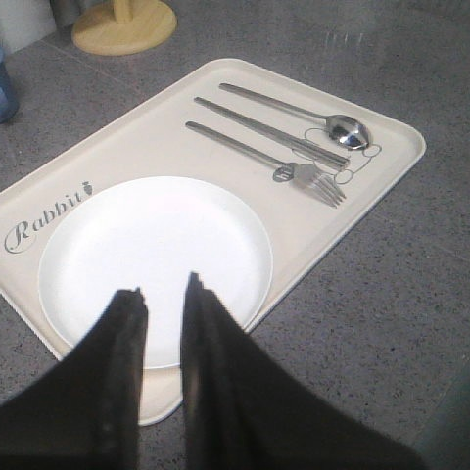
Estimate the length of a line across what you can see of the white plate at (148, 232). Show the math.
True span ≈ 18.3 cm
Edges: (53, 327), (254, 212)
Span in pixels = √((254 − 53)² + (327 − 212)²) = 232 px
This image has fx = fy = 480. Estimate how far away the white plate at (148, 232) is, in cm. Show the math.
Distance = focal length × true span / span in pixels = 480 × 18.3 / 232 = 37.9 cm
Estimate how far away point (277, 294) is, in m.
0.361
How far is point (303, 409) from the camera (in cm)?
6.9
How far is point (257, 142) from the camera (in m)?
0.488
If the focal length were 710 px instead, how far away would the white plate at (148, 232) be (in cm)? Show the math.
Distance = focal length × true span / span in pixels = 710 × 18.3 / 232 = 56.0 cm
